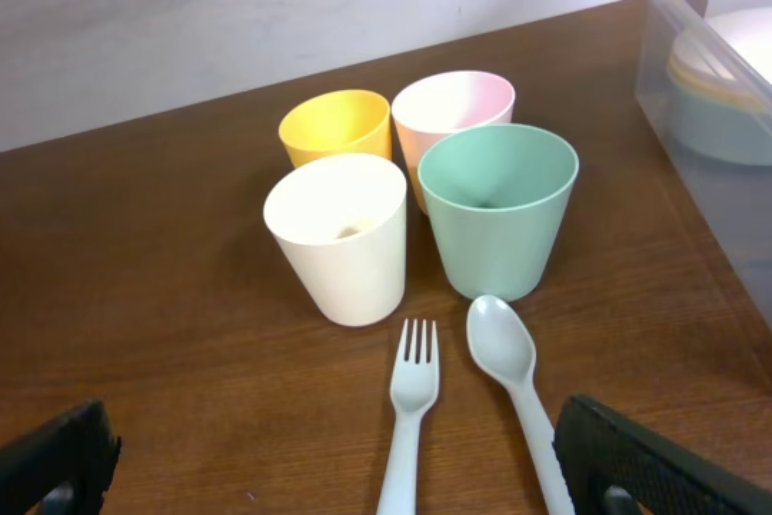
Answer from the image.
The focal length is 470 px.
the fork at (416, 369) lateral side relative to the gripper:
right
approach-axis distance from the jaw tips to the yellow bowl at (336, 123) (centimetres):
28.4
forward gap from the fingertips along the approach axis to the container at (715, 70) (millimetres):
189
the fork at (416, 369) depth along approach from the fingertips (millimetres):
131
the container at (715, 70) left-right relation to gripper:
right
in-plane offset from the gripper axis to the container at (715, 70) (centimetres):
right: 19.6, then up: 5.5
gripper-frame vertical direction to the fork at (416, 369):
down
